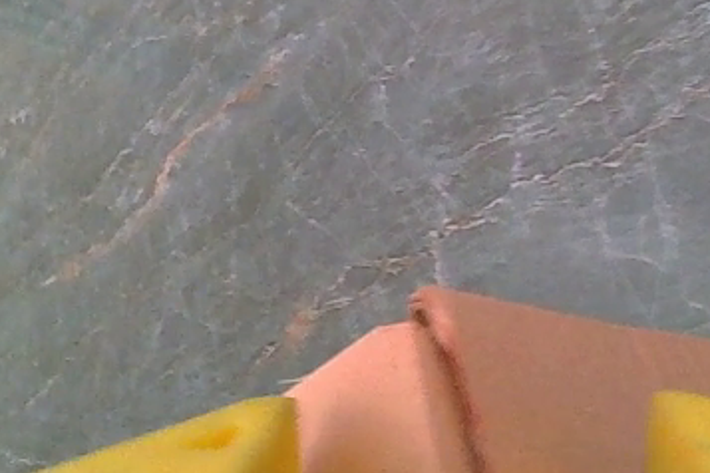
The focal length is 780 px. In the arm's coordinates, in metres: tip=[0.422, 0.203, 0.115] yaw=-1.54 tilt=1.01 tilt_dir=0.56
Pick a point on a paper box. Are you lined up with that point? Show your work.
Paper box: at (502, 444)
Where the gripper would land if it went straight down: (472, 428)
Error right in the image ≈ 0.002 m
Error up in the image ≈ -0.002 m
Image right, in the arm's axes = (cos(yaw), sin(yaw)) = (cos(-1.54), sin(-1.54)) = (0.031, -1.000)
Image up, in the arm's axes = (-sin(yaw), cos(yaw)) = (1.000, 0.031)
Move = error right × image right + error up × image up = 0.002 × (0.031, -1.000) + (-0.002) × (1.000, 0.031) = (-0.002, -0.002) m
Goal = tip + move = (0.422, 0.203) + (-0.002, -0.002) = (0.420, 0.201) m
Length of the move = √((-0.002)² + (-0.002)²) = 0.003 m
Lined up (within 0.02 m)? 0.003 < 0.02, so yes
